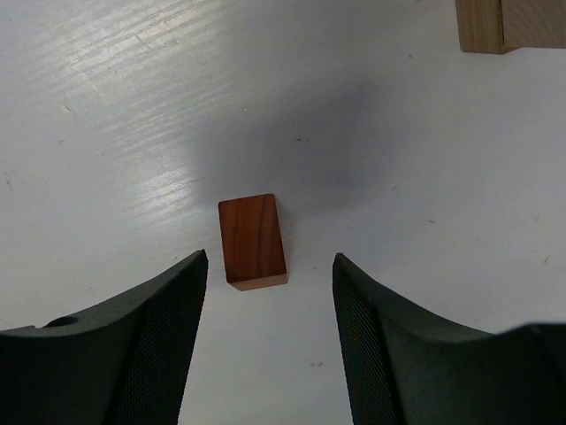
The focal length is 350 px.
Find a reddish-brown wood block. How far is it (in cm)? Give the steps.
Pixel: (252, 245)
Edges: (223, 247), (281, 238)
Span in pixels = sqrt((281 - 223)**2 + (247 - 238)**2) = 59 px
True span ~ 2.9 cm
Distance = focal length * true span / span in pixels = 350 * 2.9 / 59 = 17.2 cm
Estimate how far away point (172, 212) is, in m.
0.182
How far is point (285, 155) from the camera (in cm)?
17.2
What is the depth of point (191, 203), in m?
0.180
